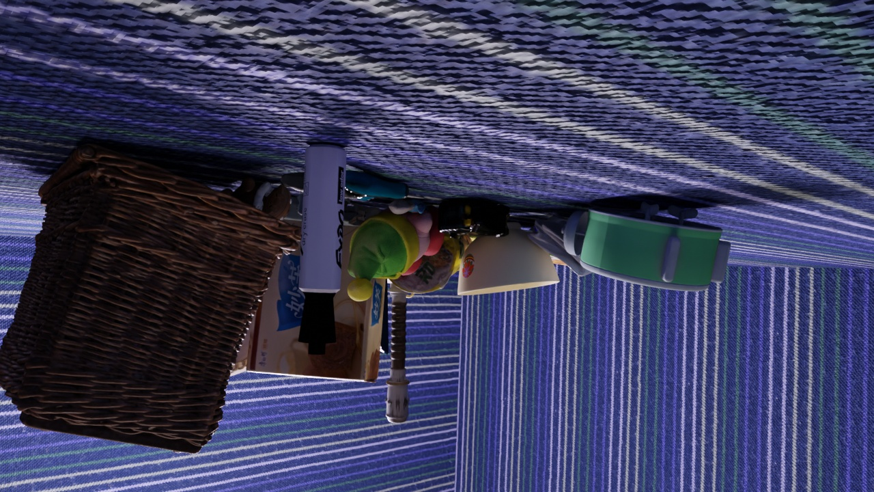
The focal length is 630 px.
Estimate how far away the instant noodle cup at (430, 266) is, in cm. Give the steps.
Edge pixels: (407, 293), (471, 238)
Actual size parallel to the image plane ≈ 10.5 cm
Apparent size = √((471 - 407)² + (293 - 238)²) = 84 px
Distance = focal length · actual size / apparent size = 630 · 10.5 / 84 = 78.8 cm
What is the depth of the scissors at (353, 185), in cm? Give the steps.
Edge pixels: (281, 176), (408, 187)
Actual size parallel to the image plane ≈ 10.2 cm
Apparent size = √((408 - 281)² + (187 - 176)²) = 127 px
Distance = focal length · actual size / apparent size = 630 · 10.2 / 127 = 50.6 cm
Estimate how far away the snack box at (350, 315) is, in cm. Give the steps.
Edge pixels: (346, 224), (346, 380)
Actual size parallel to the image plane ≈ 19.3 cm
Apparent size = 380 - 224 = 156 px
Distance = focal length · actual size / apparent size = 630 · 19.3 / 156 = 77.9 cm
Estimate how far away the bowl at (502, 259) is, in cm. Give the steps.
Edge pixels: (457, 291), (558, 276)
Actual size parallel to the image plane ≈ 11.9 cm
Apparent size = √((558 - 457)² + (291 - 276)²) = 102 px
Distance = focal length · actual size / apparent size = 630 · 11.9 / 102 = 73.5 cm
